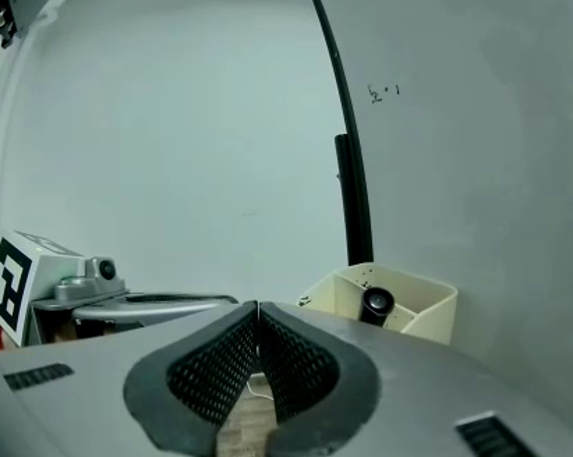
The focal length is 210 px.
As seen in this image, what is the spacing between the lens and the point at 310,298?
0.772 ft

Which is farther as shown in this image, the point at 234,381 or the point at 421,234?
the point at 421,234

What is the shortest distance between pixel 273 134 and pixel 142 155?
0.854m

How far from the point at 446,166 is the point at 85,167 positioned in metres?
1.654

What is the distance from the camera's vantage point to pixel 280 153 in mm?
1300

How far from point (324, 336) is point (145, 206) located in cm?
133.7

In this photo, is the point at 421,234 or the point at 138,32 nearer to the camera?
the point at 421,234

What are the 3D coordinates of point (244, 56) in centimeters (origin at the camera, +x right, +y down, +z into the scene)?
(-26.4, -121.0, 116.5)

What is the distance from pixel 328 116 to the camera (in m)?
1.389

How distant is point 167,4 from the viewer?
36.54 inches

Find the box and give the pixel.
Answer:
(421, 312)

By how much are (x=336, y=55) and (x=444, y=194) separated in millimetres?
248

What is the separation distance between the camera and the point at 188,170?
3.748 ft

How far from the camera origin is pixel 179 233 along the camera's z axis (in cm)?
116.6

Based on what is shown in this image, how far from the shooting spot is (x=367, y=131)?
9.29 inches

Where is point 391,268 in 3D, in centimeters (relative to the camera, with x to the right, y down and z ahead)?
(11.8, 4.6, 23.2)

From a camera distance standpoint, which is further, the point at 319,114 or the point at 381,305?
the point at 319,114

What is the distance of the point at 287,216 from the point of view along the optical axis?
1.351 meters
